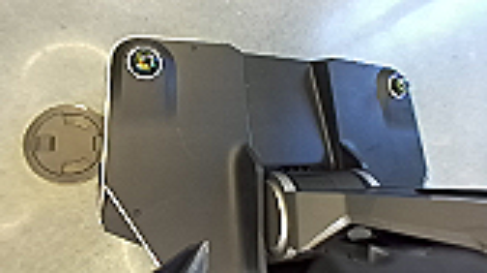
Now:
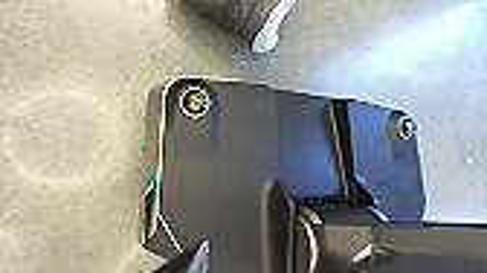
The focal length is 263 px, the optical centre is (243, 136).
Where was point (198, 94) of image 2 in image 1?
[148, 53]
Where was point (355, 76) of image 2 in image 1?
[346, 47]
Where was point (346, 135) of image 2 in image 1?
[328, 97]
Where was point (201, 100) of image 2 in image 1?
[151, 60]
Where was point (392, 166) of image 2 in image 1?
[385, 129]
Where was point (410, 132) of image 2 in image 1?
[403, 90]
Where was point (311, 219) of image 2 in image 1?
[282, 185]
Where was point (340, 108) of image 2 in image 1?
[320, 70]
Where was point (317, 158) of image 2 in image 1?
[297, 124]
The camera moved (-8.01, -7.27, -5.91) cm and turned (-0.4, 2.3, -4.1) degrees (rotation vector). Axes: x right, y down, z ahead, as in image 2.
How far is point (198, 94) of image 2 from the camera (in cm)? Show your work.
Same point in image 1: (148, 53)
Lens distortion: small
With the camera's turn undone = (148, 53) rotated by (0.4, -2.3, 4.1) degrees = (142, 43)
Parallax in x = 142 - 198 = -56 px
Pixels from centre = 142 - 243 = -101 px
Depth = (focal length * move right - pixels from centre * move ahead) / parallax = (263 * (-8.01) - (-101) * (-5.91)) / (-56) = (-2106.63 - 596.91) / (-56) = -2703.54 / (-56) = 48.3 cm
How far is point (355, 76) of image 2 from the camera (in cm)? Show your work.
Same point in image 1: (346, 47)
Lens distortion: small
With the camera's turn undone = (346, 47) rotated by (0.4, -2.3, 4.1) degrees = (340, 53)
Parallax in y = 53 - 76 = -23 px
Pixels from centre = 53 - 136 = -83 px
Depth = (focal length * move down - pixels from centre * move ahead) / parallax = (263 * (-7.27) - (-83) * (-5.91)) / (-23) = (-1912.01 - 490.53) / (-23) = -2402.54 / (-23) = 104.5 cm
